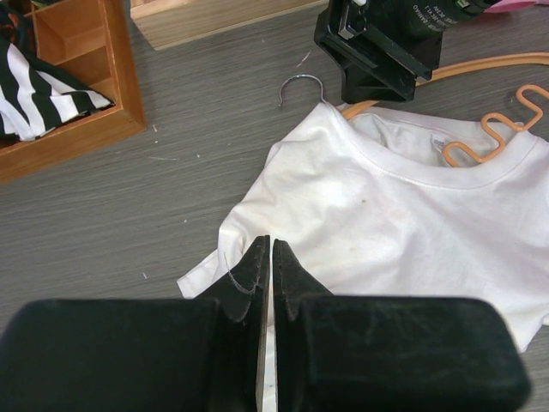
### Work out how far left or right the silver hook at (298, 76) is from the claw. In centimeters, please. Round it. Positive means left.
-3

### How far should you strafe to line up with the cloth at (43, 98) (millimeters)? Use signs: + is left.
232

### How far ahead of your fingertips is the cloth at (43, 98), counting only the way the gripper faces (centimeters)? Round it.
22

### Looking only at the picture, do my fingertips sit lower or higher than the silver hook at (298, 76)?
lower

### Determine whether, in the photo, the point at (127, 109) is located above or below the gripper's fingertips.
above

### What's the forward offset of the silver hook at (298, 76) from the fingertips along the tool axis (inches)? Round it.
10

